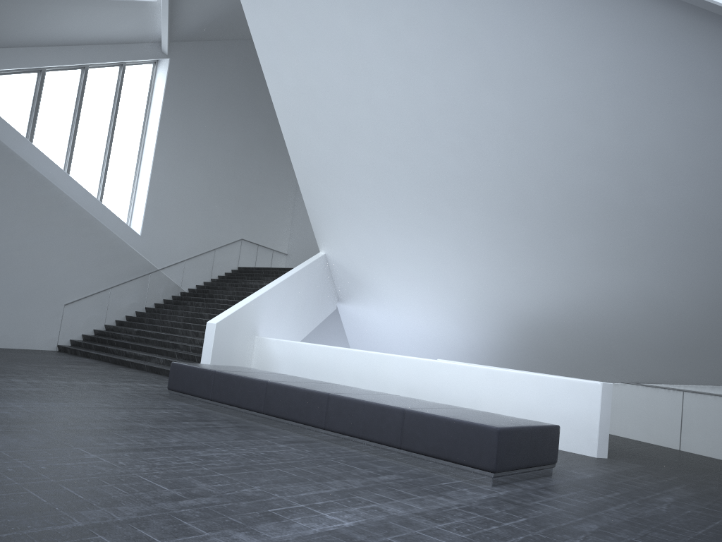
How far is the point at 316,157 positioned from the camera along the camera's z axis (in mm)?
15120

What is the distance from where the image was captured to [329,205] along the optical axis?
53.4 ft

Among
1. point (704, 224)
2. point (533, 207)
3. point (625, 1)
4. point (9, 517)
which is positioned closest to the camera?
point (9, 517)

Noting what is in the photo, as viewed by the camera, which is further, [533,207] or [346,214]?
[346,214]

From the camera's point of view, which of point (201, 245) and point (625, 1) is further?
point (201, 245)

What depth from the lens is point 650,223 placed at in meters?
9.77

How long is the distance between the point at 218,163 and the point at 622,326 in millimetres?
15768

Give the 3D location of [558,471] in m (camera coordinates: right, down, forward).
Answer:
(2.36, 2.39, 7.48)

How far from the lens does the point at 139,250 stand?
19628 millimetres

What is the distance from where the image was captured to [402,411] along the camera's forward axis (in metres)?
6.85

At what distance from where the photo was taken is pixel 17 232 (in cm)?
1587

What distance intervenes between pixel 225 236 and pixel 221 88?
17.6ft

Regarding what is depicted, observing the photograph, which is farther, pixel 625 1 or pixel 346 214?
pixel 346 214

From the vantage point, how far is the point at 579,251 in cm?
1122

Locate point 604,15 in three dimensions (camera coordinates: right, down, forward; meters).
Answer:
(3.14, -3.29, 8.05)

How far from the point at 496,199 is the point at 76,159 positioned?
12.6 meters

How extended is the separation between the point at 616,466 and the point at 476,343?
24.6 feet

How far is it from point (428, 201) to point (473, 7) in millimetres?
4674

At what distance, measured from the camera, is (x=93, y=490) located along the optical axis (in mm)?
4284

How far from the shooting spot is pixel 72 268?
57.2 ft

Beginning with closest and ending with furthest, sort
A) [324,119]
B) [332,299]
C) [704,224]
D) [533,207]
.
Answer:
[704,224] < [533,207] < [324,119] < [332,299]

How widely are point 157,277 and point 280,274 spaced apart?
4029 millimetres

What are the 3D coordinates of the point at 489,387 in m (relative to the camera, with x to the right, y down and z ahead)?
(2.14, 1.94, 10.38)
